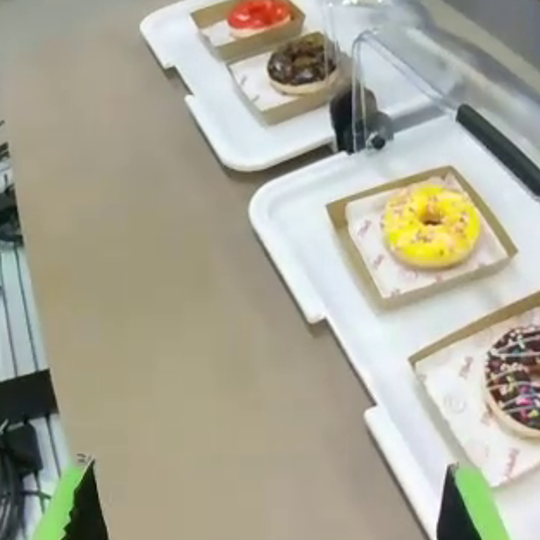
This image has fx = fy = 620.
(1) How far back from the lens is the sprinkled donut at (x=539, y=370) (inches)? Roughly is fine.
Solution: about 17 inches
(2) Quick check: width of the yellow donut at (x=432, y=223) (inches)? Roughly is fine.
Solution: about 4 inches
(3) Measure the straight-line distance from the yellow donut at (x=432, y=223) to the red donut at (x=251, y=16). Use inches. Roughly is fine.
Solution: about 18 inches
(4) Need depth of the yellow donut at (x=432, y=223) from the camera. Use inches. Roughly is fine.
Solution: about 23 inches
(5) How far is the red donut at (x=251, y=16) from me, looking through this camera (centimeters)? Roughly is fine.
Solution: about 84 centimeters
